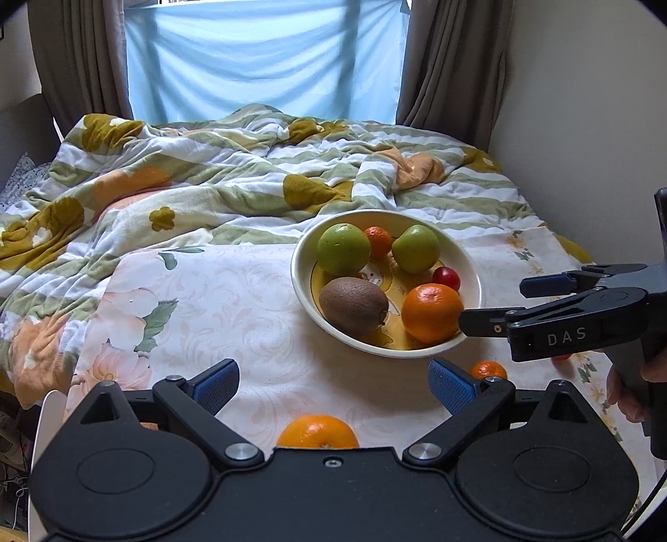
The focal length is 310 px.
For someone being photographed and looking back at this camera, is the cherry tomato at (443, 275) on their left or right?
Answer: Left
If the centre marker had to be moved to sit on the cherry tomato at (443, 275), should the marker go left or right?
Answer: Right
